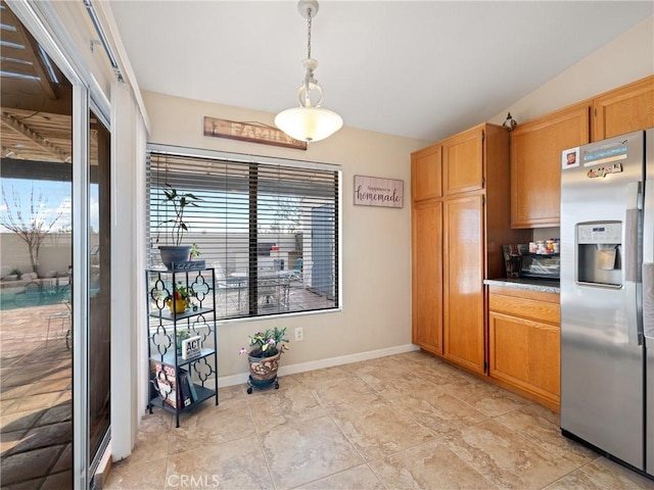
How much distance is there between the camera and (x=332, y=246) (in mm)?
3127

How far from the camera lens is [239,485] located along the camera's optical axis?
1530mm

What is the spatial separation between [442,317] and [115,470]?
2.79 metres

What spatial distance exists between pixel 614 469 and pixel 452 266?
1.69 meters

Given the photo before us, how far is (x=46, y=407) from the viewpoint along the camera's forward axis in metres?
1.20

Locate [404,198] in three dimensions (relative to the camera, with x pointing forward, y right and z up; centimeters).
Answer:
(342, 89, 54)

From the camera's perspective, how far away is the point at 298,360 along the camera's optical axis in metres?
2.91

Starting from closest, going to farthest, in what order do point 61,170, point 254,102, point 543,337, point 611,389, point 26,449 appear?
point 26,449, point 61,170, point 611,389, point 543,337, point 254,102

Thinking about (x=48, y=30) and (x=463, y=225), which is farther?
(x=463, y=225)

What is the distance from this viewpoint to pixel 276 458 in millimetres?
1726

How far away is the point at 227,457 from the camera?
1728 millimetres

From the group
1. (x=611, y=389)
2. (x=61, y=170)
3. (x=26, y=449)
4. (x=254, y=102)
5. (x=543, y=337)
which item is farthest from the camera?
(x=254, y=102)

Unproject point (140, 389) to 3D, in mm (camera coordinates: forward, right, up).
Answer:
(2107, -1324, -1027)

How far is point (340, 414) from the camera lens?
217cm

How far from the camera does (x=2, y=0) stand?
88cm

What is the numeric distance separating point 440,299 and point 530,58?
227cm

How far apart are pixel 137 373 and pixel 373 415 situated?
1.65 m

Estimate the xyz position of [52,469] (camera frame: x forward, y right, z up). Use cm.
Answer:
(126, -116, -95)

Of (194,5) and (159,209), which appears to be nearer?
(194,5)

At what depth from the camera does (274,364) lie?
253cm

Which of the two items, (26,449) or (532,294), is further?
(532,294)

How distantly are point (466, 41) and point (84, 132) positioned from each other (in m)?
2.58

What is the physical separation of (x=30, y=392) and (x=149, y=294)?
1257mm
